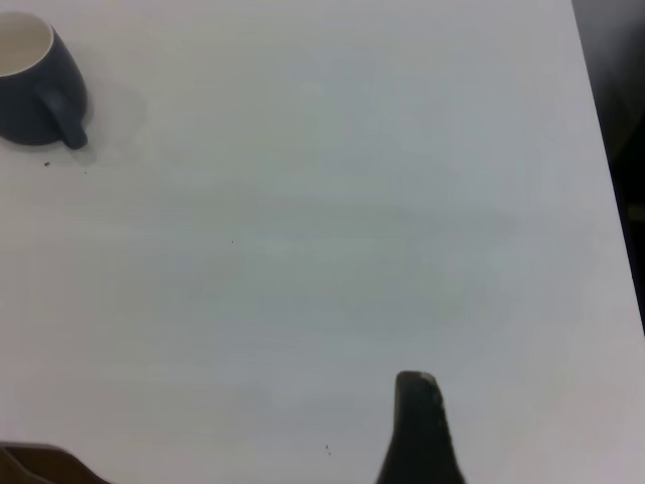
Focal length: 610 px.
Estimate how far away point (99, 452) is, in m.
0.44
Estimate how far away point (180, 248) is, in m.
0.52
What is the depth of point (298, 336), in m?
0.48
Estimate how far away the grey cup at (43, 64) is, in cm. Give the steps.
True size ≈ 10.6 cm
Endpoints: (43, 20), (43, 144)
Apparent size = 144 - 20 = 124 px
Depth = focal length * true size / apparent size = 610 * 10.6 / 124 = 52.1 cm
